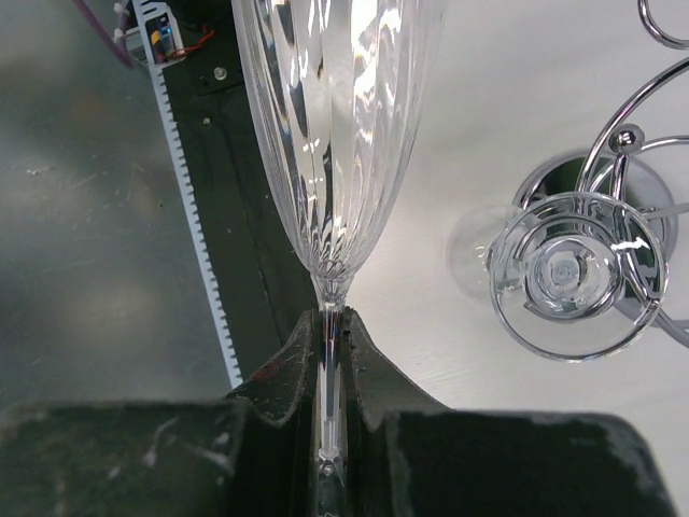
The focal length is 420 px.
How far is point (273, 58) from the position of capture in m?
0.094

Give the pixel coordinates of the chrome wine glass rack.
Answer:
(627,139)

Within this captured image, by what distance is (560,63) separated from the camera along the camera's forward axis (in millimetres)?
413

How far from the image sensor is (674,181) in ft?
1.310

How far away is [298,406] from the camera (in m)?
0.070

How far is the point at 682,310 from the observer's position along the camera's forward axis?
1.308ft

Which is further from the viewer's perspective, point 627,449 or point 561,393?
point 561,393

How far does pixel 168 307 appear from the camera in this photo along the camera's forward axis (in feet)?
1.546

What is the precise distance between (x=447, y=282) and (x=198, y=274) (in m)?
0.269

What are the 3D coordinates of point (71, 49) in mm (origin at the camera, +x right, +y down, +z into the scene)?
(-321, -250, 490)

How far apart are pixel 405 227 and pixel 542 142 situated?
0.159m

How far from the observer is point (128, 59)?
479 mm

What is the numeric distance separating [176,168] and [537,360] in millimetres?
434

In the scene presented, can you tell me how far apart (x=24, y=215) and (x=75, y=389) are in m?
0.215

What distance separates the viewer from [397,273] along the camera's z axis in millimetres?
438

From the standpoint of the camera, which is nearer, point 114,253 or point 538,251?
point 538,251

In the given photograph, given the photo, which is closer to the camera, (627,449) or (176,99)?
(627,449)

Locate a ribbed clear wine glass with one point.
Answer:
[334,129]

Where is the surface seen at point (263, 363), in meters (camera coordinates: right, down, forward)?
(-0.087, 0.109, 0.454)
